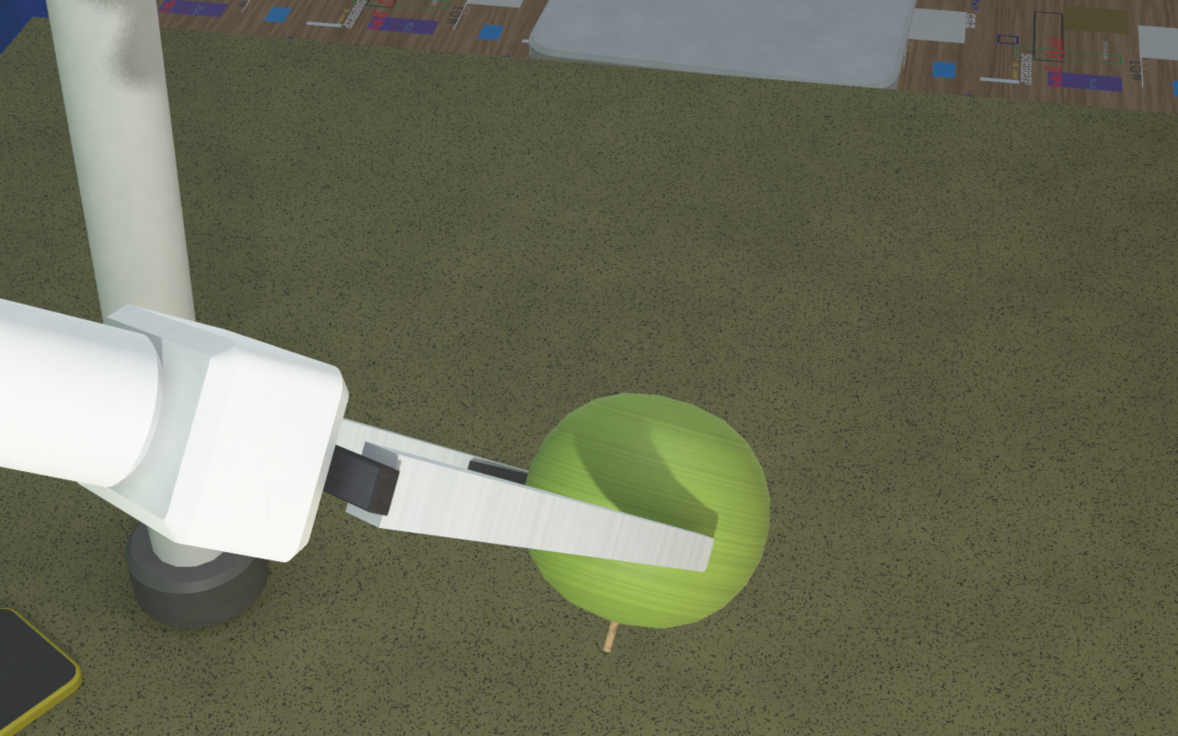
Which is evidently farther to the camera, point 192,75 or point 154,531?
point 192,75

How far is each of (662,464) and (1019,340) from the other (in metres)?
0.660

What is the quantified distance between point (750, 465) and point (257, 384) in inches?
6.77

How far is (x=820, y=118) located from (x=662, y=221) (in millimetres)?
175

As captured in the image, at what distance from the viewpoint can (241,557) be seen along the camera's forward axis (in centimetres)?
95.9

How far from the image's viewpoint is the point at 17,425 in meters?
0.428

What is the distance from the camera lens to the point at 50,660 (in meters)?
0.943

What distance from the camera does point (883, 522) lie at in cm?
101.9

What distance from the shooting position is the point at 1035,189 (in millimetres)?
1261

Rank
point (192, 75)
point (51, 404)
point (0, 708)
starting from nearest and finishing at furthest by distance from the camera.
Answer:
point (51, 404) < point (0, 708) < point (192, 75)

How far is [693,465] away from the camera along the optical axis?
1.740 ft

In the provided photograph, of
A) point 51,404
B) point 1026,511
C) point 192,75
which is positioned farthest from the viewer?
point 192,75

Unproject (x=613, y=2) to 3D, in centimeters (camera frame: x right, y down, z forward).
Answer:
(3.0, -44.8, 220.6)

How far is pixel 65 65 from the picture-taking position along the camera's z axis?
0.730m

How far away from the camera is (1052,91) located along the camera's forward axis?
9.461ft

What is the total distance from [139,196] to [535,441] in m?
0.359

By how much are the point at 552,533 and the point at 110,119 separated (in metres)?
0.357

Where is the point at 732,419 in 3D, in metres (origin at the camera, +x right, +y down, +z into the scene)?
(0.086, 0.031, 1.087)

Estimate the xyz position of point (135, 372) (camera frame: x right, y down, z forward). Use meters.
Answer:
(-0.112, 0.001, 0.444)

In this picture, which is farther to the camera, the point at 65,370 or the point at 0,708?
the point at 0,708

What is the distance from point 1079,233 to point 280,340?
540 millimetres

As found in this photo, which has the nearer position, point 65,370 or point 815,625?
point 65,370

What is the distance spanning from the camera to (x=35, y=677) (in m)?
0.934
